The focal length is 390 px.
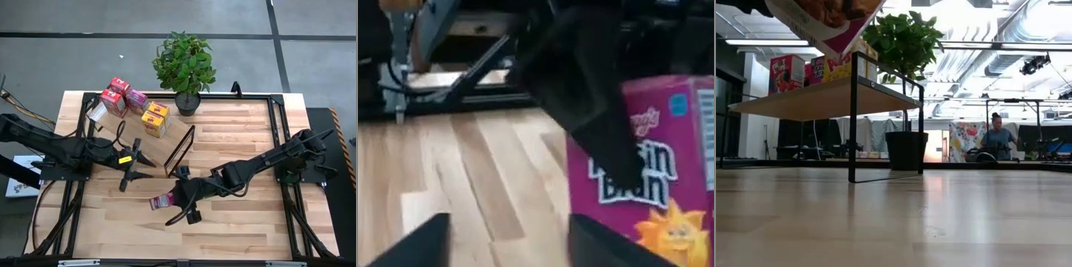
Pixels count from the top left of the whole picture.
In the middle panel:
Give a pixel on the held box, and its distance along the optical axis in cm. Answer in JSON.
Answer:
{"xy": [686, 193], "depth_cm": 15.9}

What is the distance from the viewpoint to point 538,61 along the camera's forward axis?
0.19m

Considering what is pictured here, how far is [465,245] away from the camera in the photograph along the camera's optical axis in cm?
41.0

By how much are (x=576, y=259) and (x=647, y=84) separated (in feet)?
0.33

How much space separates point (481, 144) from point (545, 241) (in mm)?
213

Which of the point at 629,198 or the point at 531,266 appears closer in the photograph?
the point at 629,198

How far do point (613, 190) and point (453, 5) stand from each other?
108mm

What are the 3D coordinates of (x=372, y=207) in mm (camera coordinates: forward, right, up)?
(441, -197, -89)

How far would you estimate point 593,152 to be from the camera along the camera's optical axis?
18.5 cm

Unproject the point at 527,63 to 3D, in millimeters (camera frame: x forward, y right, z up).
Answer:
(189, -5, 33)

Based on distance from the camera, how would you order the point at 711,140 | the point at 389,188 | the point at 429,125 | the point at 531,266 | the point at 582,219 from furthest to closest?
1. the point at 429,125
2. the point at 389,188
3. the point at 531,266
4. the point at 711,140
5. the point at 582,219

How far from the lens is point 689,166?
0.519ft

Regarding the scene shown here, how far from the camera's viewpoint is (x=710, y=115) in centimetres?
16.3

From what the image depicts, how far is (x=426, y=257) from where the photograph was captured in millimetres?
72

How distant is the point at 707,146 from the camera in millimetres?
158

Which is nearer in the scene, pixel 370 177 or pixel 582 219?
pixel 582 219

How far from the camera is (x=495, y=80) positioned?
30.51 inches

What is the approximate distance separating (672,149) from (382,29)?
0.51 m
